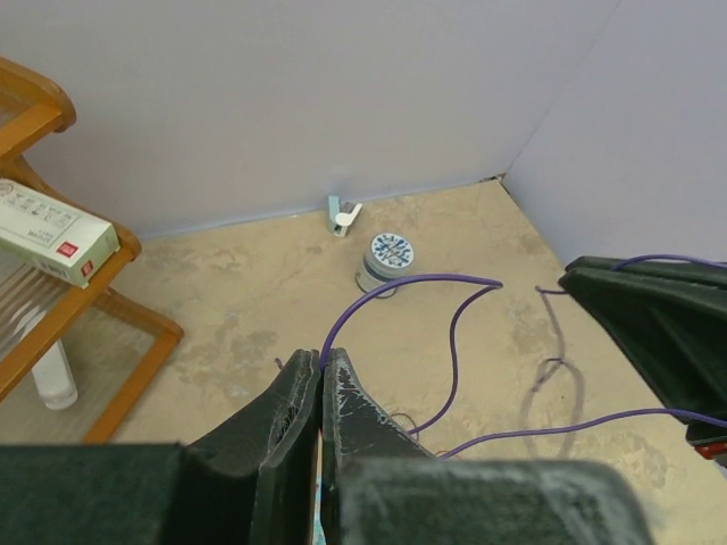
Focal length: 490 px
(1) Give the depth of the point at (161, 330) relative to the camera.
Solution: 0.549 meters
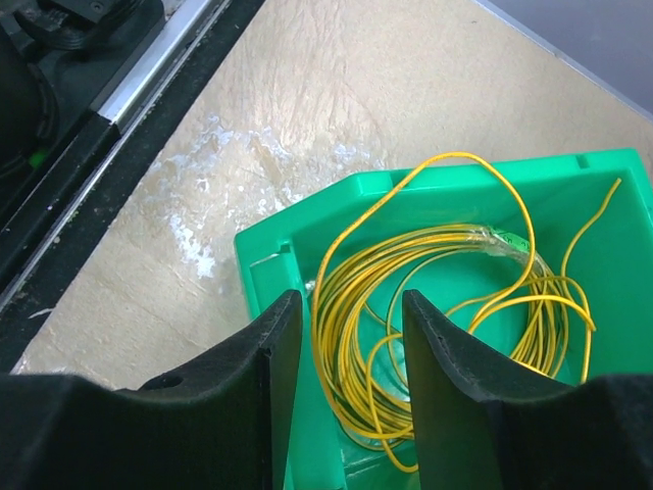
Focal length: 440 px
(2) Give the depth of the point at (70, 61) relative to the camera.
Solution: 0.213 meters
